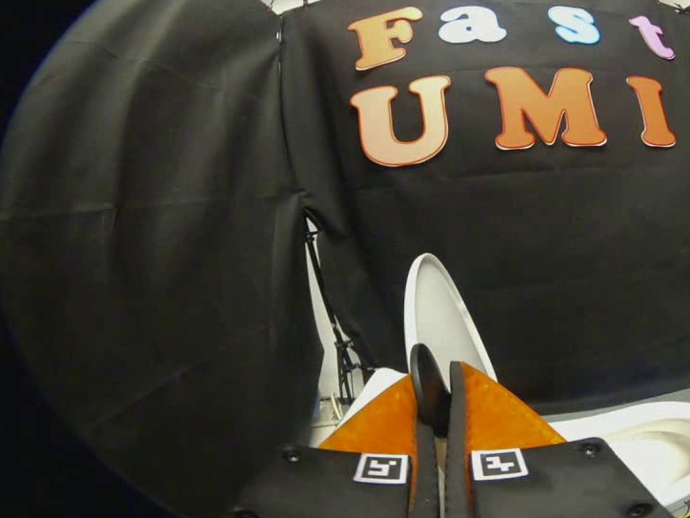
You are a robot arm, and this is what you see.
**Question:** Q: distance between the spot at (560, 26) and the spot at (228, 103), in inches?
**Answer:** Looks like 49.7 in.

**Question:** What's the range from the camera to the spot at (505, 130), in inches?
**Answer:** Maybe 33.0 in.

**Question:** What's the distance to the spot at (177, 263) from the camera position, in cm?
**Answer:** Depth: 74.5 cm.

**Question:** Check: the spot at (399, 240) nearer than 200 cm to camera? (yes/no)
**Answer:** yes

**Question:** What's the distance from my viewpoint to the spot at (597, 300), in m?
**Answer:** Close to 0.873 m.

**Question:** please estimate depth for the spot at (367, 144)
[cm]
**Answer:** The depth is 106.1 cm.

